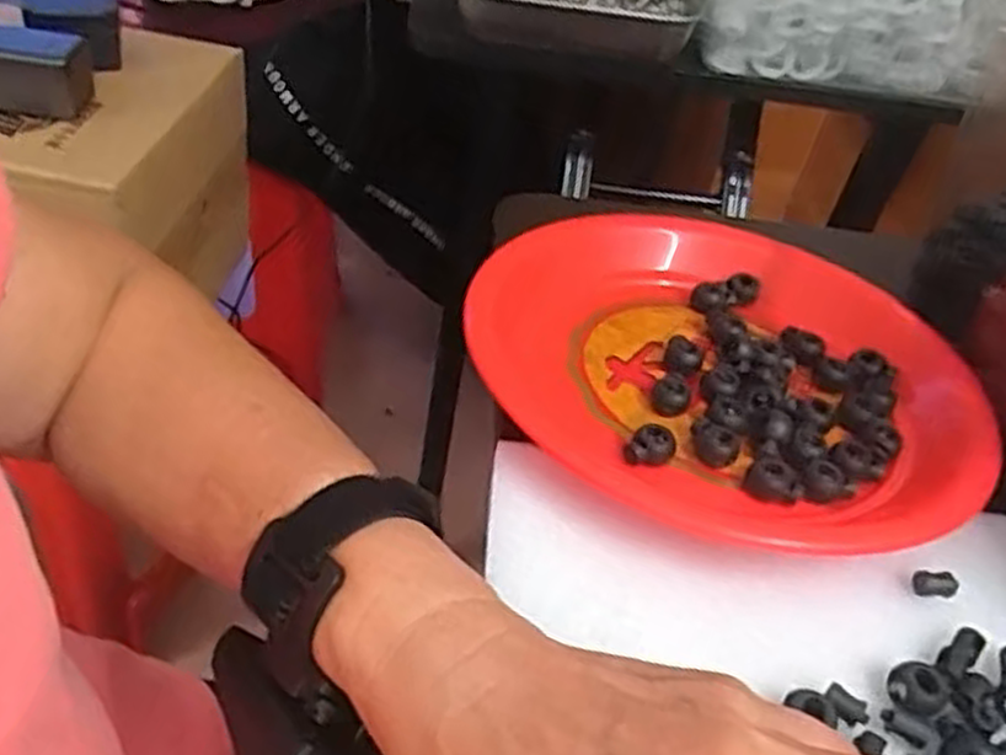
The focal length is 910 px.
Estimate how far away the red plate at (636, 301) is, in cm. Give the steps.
Edge pixels: (464, 297), (998, 475)
True size: about 25.8 cm
Size in the image = sqrt((998 - 464)^2 + (475 - 297)^2) = 563 px
Depth = focal length * true size / size in the image = 910 * 25.8 / 563 = 41.7 cm
